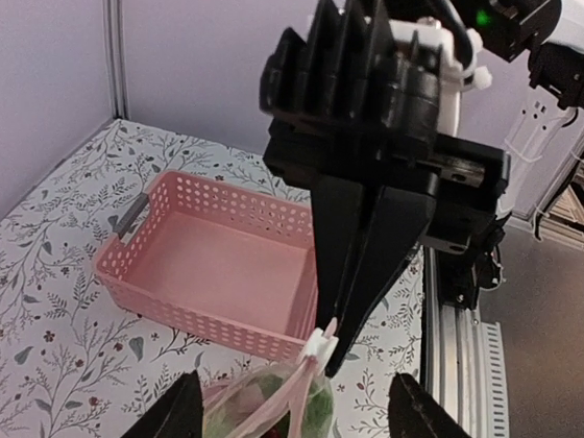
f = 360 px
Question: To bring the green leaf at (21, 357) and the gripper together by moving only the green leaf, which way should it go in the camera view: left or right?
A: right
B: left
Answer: A: right

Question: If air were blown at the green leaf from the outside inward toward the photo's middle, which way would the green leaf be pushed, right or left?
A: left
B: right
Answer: B: right

